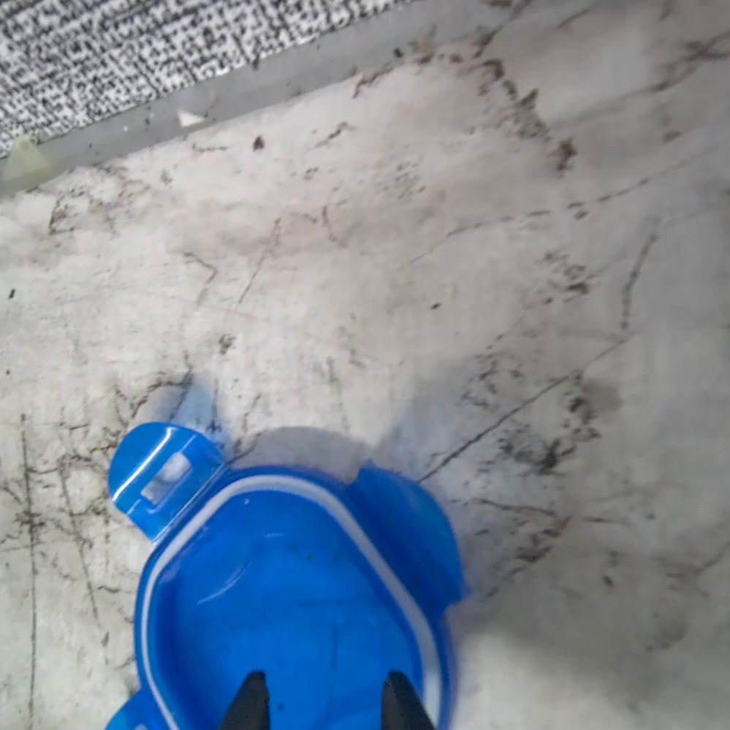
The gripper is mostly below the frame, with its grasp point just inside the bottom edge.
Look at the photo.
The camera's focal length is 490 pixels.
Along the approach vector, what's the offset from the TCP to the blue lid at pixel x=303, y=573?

2.7 cm

